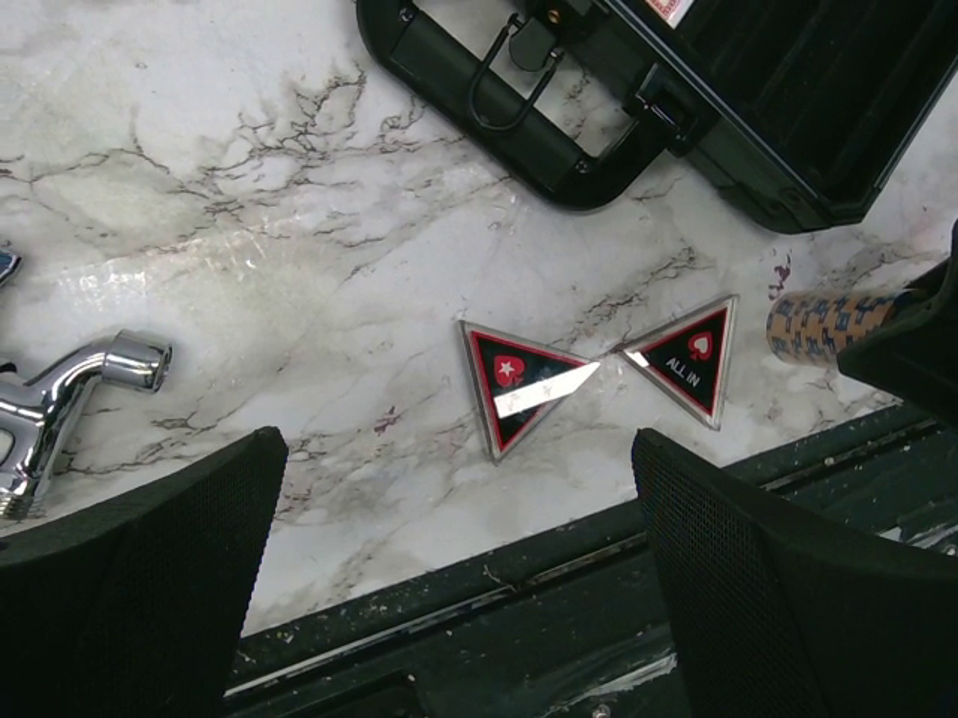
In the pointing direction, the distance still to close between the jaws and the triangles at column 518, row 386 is 88 millimeters.
